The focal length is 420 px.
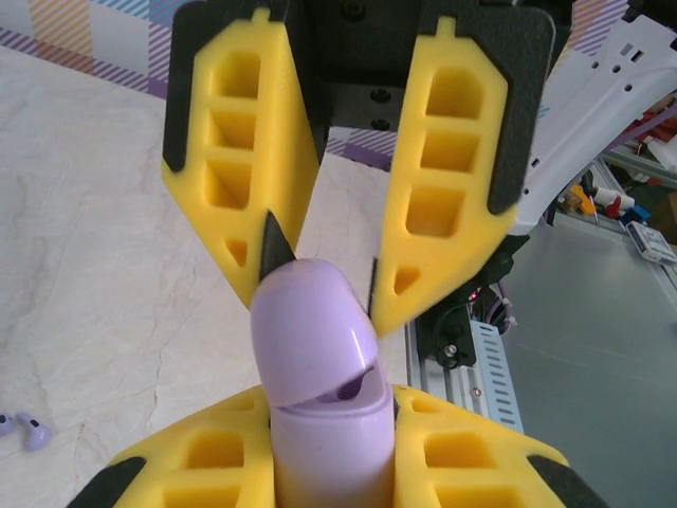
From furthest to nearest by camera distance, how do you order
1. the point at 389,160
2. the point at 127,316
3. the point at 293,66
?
1. the point at 389,160
2. the point at 127,316
3. the point at 293,66

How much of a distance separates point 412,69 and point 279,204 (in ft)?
0.13

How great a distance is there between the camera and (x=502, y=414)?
44.8 cm

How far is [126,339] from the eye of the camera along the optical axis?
373 mm

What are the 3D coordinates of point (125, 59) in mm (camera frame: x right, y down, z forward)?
(-339, -320, 672)

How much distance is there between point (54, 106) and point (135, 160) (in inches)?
5.61

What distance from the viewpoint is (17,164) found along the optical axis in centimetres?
46.2

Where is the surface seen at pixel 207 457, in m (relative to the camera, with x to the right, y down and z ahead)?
(-0.021, 0.034, 0.068)

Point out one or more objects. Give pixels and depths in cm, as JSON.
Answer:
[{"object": "charging case", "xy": [317, 361], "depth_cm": 6.1}]

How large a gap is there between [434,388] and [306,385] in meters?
0.42

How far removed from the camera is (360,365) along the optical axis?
6.3cm

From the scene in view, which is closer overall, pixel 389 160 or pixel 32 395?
pixel 32 395

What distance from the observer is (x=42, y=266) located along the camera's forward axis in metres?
0.39

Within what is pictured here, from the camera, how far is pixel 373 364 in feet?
0.23

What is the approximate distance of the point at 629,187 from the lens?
1048 mm

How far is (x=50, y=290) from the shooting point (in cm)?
37.9

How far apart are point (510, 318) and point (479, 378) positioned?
0.12 m

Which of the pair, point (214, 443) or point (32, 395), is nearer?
point (214, 443)
